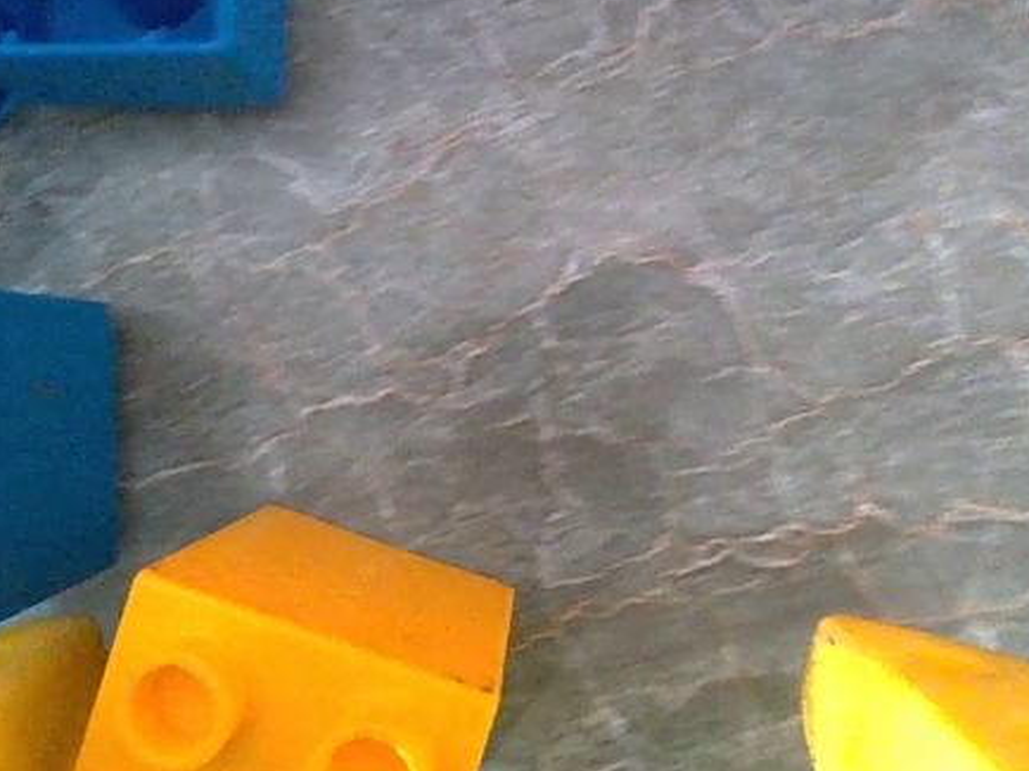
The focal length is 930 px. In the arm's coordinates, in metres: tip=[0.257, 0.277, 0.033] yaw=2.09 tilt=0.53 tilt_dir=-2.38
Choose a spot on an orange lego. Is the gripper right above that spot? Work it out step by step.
Orange lego: at (280, 715)
Going straight down, the gripper lands at: (459, 663)
Gap right in the image ≈ -0.012 m
Gap up in the image ≈ 0.002 m
Image right, in the arm's axes = (cos(yaw), sin(yaw)) = (cos(2.09), sin(2.09)) = (-0.496, 0.868)
Image up, in the arm's axes = (-sin(yaw), cos(yaw)) = (-0.868, -0.496)
Move = gap right × image right + gap up × image up = -0.012 × (-0.496, 0.868) + 0.002 × (-0.868, -0.496) = (0.004, -0.011) m
Goal = tip + move = (0.257, 0.277) + (0.004, -0.011) = (0.261, 0.266) m
Length of the move = √(0.004² + (-0.011)²) = 0.012 m
Lined up (within 0.02 m)? 0.012 < 0.02, so yes
